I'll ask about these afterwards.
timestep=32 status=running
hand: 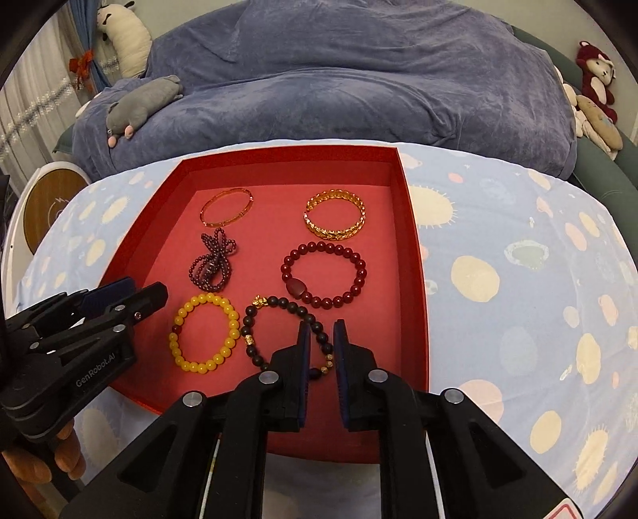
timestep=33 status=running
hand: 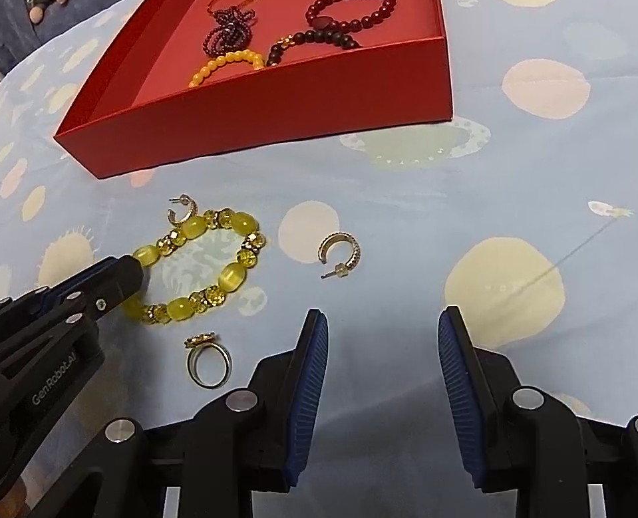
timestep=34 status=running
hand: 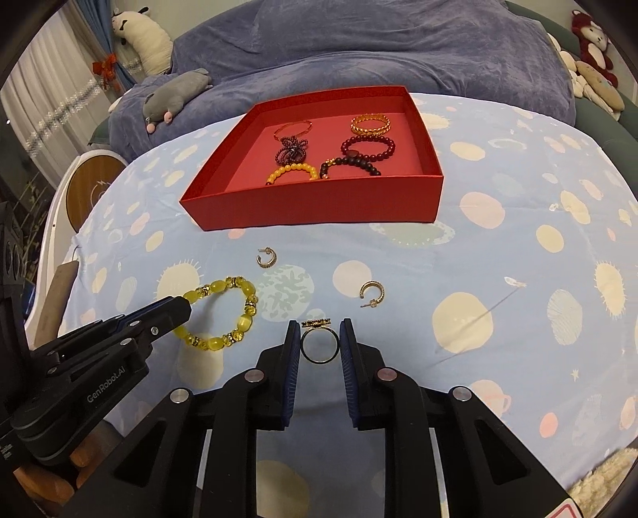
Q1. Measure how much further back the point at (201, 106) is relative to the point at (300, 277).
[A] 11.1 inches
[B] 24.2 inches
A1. B

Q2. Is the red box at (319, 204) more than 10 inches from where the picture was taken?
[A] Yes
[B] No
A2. B

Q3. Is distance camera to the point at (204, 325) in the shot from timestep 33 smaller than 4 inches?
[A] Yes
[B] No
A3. B

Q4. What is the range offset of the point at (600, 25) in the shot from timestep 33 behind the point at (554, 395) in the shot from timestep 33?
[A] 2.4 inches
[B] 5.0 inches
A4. A

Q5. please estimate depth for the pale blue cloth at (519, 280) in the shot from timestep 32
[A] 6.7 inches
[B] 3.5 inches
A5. A

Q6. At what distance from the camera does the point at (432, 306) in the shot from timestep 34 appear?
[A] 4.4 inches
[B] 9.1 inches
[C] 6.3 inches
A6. C

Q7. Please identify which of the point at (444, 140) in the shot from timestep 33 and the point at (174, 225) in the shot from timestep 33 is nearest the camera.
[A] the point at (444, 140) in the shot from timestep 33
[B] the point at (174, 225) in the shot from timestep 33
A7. A

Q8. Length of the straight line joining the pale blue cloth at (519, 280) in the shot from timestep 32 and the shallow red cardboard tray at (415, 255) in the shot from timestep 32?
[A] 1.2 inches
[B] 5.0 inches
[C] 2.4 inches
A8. B

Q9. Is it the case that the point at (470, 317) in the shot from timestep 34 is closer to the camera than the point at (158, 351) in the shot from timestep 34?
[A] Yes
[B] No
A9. A

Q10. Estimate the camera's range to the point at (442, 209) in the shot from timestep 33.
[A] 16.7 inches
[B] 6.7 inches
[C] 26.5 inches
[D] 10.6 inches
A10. B

